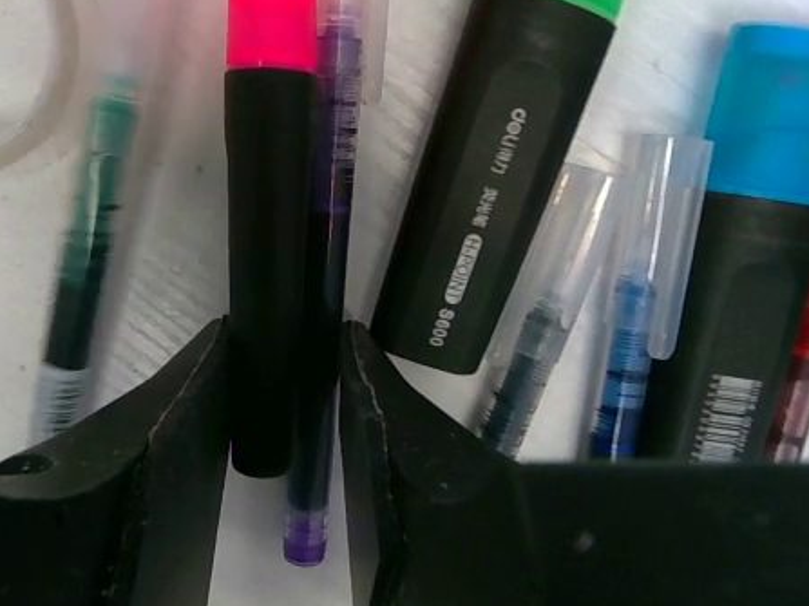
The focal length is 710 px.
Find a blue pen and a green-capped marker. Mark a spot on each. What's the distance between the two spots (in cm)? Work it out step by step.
Blue pen: pixel (665, 181), depth ≈ 13.9 cm
Green-capped marker: pixel (547, 0), depth ≈ 12.6 cm
Gap across the image ≈ 4.1 cm
Depth gap = 13.9 − 12.6 = 1.3 cm
Total distance = √(gap across the image² + depth gap²) = √(4.1² + 1.3²) = 4.3 cm
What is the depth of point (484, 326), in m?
0.141
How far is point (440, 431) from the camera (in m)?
0.089
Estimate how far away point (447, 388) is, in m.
0.153
